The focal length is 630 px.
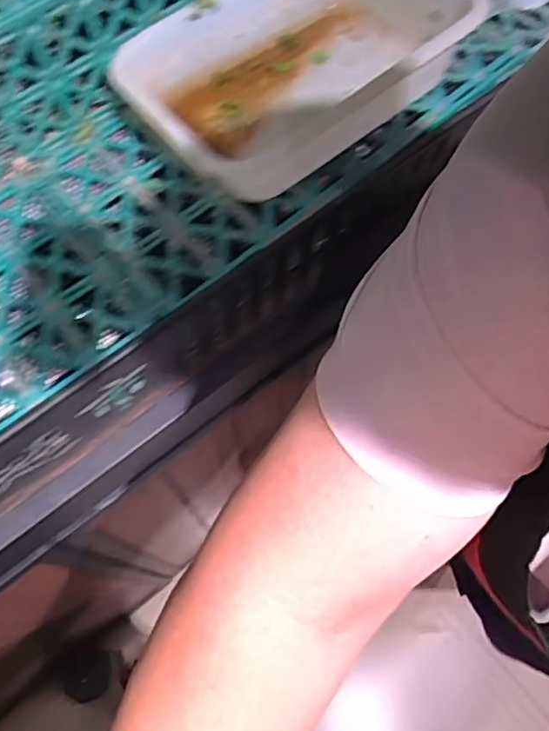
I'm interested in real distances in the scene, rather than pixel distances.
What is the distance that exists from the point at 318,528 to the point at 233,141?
1.112 ft

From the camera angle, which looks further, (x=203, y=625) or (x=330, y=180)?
(x=330, y=180)

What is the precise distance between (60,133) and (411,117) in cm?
27.8

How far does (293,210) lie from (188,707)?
1.038ft

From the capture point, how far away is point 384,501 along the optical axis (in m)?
0.233

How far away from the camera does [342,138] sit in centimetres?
44.9

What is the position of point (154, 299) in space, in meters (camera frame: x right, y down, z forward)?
(-0.084, -0.047, 0.437)

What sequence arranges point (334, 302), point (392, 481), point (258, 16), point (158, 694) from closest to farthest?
point (392, 481) → point (158, 694) → point (258, 16) → point (334, 302)

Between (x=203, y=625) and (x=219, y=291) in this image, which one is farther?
(x=219, y=291)

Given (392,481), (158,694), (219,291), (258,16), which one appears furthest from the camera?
(258,16)

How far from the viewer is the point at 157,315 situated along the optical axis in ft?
1.398

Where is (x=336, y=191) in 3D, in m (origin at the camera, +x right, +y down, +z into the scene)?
(0.044, -0.125, 0.445)

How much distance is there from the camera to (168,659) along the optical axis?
25.7 centimetres

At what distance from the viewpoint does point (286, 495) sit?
24.8 centimetres

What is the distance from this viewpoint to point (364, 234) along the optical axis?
513 millimetres

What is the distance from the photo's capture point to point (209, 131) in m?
0.478

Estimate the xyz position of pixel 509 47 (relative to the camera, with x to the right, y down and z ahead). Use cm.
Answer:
(18.2, -24.7, 47.3)

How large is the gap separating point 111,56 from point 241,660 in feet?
1.386

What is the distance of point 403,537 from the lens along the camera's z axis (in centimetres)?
23.8

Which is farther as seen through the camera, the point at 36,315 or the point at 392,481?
the point at 36,315

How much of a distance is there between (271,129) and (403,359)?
1.034 ft

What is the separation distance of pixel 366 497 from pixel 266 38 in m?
0.416

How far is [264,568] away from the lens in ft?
0.809
